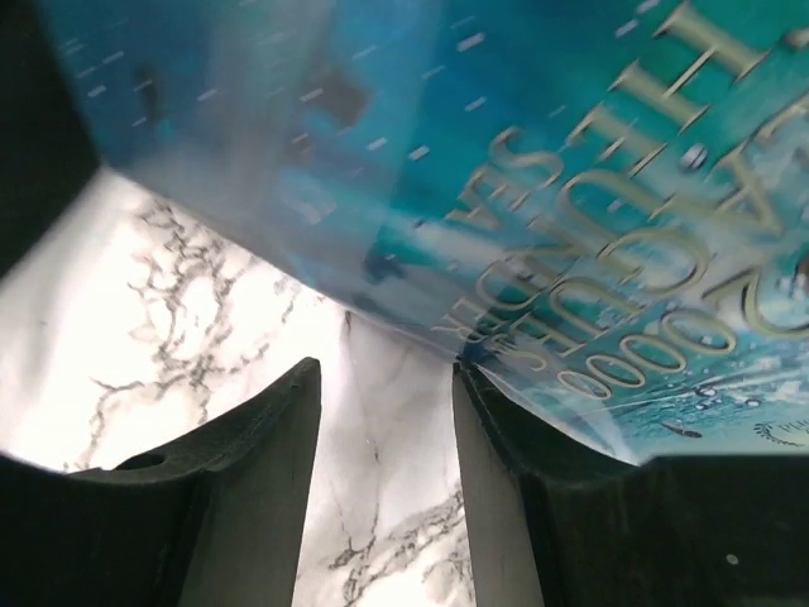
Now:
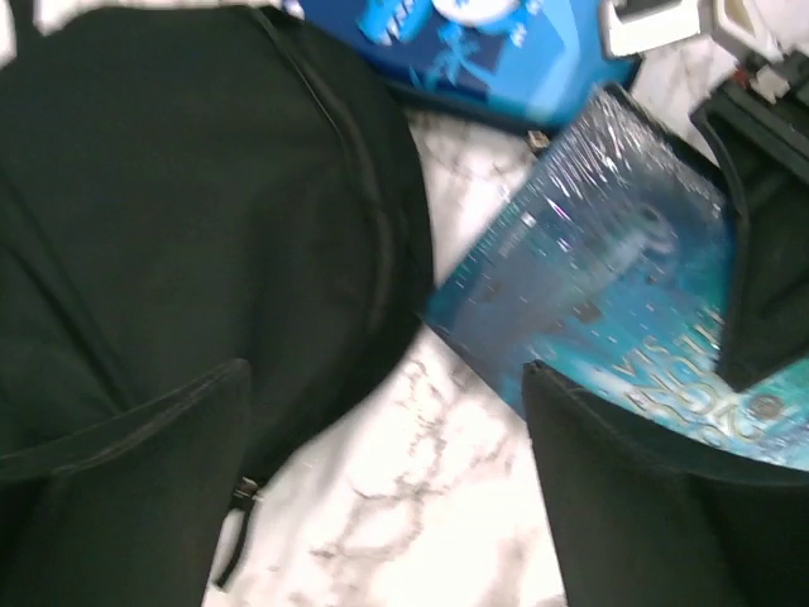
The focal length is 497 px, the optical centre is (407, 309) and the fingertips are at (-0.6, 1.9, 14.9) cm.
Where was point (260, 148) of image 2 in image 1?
out of view
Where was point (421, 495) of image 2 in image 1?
[201, 376]
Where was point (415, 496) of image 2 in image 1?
[191, 379]
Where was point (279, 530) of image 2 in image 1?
out of view
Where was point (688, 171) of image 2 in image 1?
out of view
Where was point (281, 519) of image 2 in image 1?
out of view
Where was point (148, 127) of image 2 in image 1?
out of view
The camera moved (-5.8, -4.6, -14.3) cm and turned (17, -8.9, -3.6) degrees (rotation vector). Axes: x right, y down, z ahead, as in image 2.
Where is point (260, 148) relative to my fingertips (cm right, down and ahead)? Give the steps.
Same point in image 1: out of view, so can't triangulate
Estimated depth ≈ 26.0 cm
Right of the camera = (x − centre x) × depth / focal length = (260 − 407) × 26.0 / 497 = -7.7 cm
Down from the camera = (y − centre y) × depth / focal length = (148 − 309) × 26.0 / 497 = -8.4 cm
Offset = (right, down, depth) − fingertips = (-7.7, -8.4, 26.0) − (-0.6, 1.9, 14.9) = (-7.1, -10.3, 11.1) cm
Between the fingers? no
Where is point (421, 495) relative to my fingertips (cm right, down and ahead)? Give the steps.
Same point in image 1: (201, 376)
Lens distortion: small
Corrected for the turn = (201, 376) rotated by (-17, 8.9, 3.6) degrees = (265, 518)
Shift in x = 265 − 421 = -156 px
Pixels from centre = 265 − 407 = -142 px
Depth = (focal length × move right − pixels from centre × move ahead) / shift = (497 × (-5.8) − (-142) × (-14.3)) / (-156) = (-2882.6 − 2030.6) / (-156) = -4913.2 / (-156) = 31.5 cm
Right of the camera = (x − centre x) × depth / focal length = (421 − 407) × 31.5 / 497 = 0.9 cm
Down from the camera = (y − centre y) × depth / focal length = (495 − 309) × 31.5 / 497 = 11.8 cm
Offset = (right, down, depth) − fingertips = (0.9, 11.8, 31.5) − (-0.6, 1.9, 14.9) = (1.5, 9.9, 16.6) cm
Between the fingers? no
